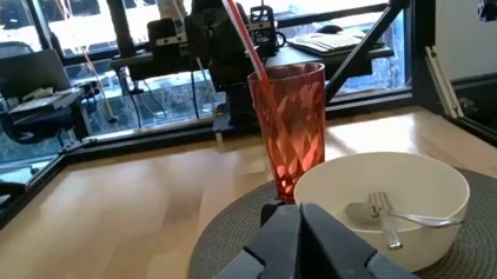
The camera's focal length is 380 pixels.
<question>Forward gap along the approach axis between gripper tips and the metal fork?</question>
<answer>0.233 m</answer>
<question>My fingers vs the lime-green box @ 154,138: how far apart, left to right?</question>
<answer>There isn't a lime-green box in this view.</answer>
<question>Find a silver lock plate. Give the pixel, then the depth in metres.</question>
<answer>This image doesn't seem to have a silver lock plate in it.</answer>
